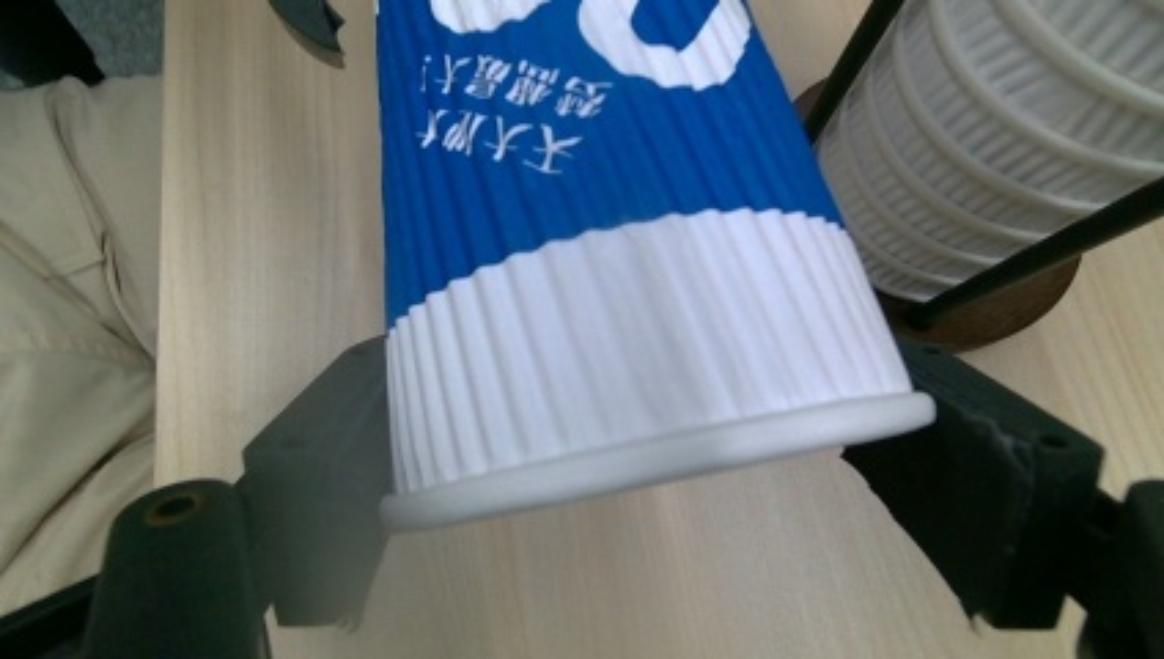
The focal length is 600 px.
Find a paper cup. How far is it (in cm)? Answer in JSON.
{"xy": [641, 341], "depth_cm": 5.2}
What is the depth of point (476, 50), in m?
0.06
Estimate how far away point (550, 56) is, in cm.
5.9
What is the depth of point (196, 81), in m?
0.22
